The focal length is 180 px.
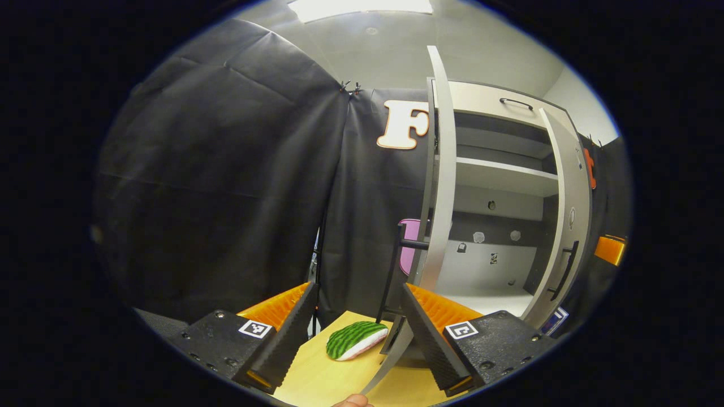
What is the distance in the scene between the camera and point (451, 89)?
362mm

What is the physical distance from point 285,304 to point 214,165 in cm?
41.0

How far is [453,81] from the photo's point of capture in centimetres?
35.9

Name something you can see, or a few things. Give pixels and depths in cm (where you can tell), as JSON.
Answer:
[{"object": "pale worktop", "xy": [322, 379]}, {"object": "cabinet", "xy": [486, 98], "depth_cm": 32.0}]

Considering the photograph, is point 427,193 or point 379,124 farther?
point 379,124

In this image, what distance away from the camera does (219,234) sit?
337mm

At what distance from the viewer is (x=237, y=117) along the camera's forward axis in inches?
12.96

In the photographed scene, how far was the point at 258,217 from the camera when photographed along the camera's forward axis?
43.2 cm

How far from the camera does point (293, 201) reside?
0.543 m

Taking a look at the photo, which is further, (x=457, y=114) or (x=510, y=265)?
(x=510, y=265)

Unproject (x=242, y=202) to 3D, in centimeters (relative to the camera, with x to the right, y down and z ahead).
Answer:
(-30.7, -1.1, 39.4)

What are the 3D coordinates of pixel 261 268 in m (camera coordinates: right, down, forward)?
(-0.288, 0.201, 0.433)

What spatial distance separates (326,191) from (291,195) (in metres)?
0.182

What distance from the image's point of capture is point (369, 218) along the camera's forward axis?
0.748 metres

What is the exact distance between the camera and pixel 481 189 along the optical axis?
0.555 metres

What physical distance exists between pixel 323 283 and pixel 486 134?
0.904 meters

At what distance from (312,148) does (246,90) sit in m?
0.340

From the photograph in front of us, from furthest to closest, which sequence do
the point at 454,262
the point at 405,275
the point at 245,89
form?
the point at 405,275, the point at 454,262, the point at 245,89
